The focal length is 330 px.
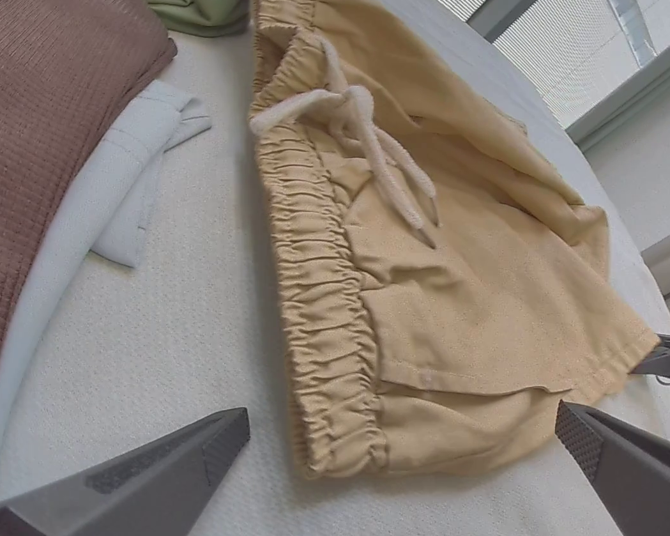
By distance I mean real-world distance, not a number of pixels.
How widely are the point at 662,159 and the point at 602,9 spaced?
3.049 ft

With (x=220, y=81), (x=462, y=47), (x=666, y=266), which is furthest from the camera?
(x=666, y=266)

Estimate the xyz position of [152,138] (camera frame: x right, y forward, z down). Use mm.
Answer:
(-70, 114, -47)

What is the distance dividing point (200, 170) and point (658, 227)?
2.205 meters

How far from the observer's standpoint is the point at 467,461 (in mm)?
117

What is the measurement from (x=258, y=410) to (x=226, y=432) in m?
0.019

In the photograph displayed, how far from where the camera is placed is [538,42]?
1146 millimetres

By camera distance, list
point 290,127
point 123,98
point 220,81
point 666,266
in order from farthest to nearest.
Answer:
point 666,266, point 220,81, point 290,127, point 123,98

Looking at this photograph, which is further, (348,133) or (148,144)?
(348,133)

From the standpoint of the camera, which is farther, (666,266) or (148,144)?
(666,266)

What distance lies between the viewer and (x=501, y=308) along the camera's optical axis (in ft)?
0.559

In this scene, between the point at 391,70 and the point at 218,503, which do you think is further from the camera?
the point at 391,70

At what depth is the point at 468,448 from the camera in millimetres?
110

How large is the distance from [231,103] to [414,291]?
0.132 m

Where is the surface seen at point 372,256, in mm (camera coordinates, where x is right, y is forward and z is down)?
(15, 129, -4)

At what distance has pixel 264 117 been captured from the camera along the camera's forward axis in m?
0.129

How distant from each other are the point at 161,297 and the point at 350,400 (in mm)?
68

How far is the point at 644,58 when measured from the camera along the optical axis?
111.8cm

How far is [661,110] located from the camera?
119.9 centimetres

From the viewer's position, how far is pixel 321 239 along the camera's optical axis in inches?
4.87

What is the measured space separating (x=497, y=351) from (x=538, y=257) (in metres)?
0.114

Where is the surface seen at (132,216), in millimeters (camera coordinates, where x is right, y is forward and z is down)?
(-69, 105, -16)

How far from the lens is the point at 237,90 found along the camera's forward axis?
166 millimetres
